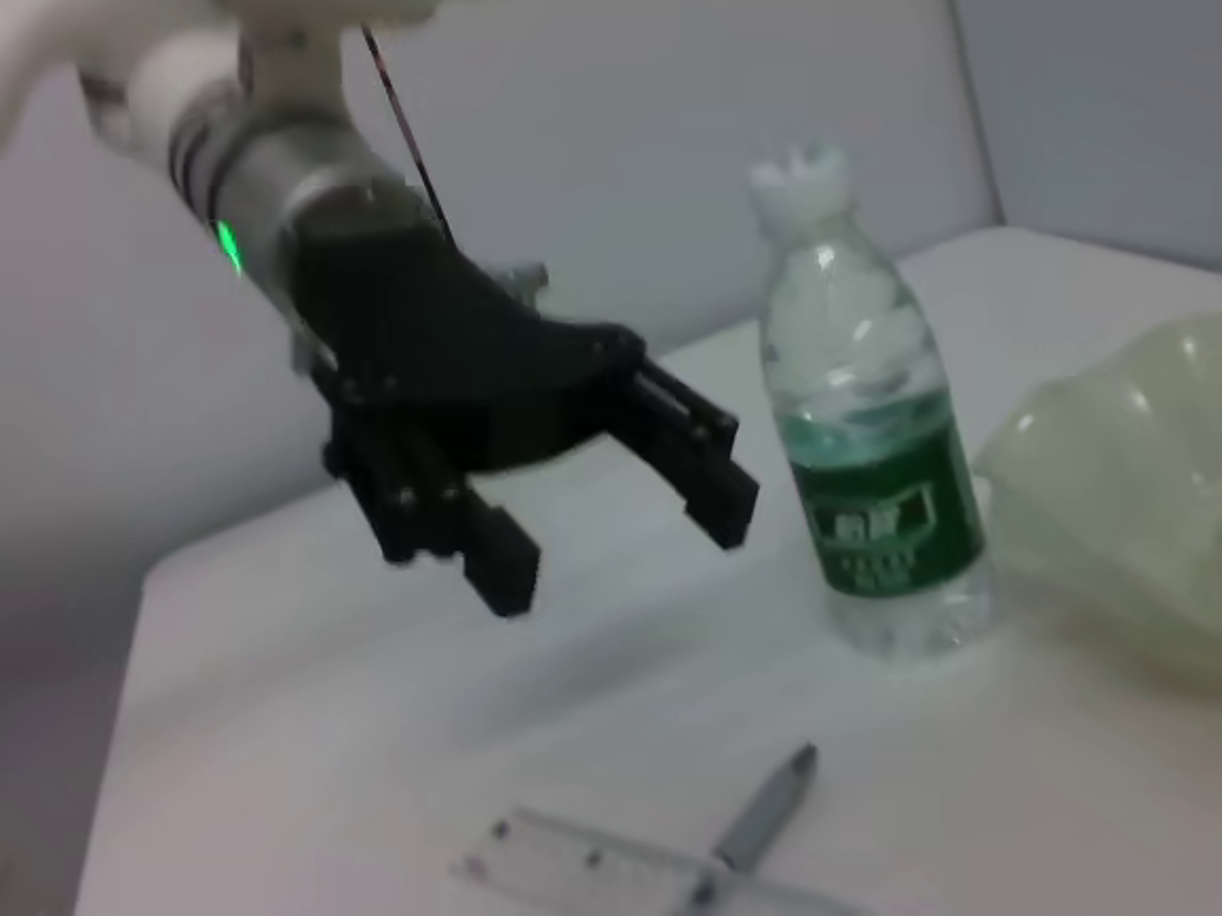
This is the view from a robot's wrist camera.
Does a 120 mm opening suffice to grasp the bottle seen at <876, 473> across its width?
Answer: Yes.
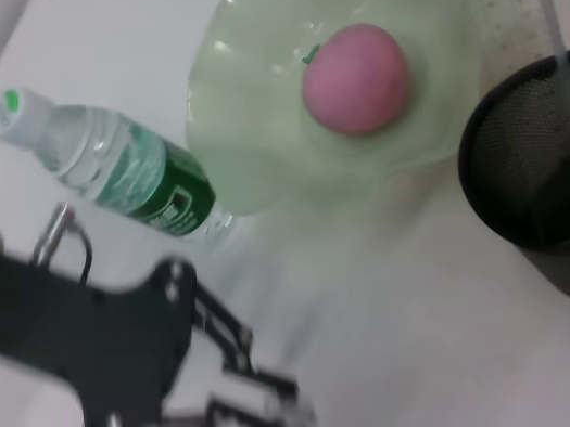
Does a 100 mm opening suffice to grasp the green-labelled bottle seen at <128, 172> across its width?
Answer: Yes.
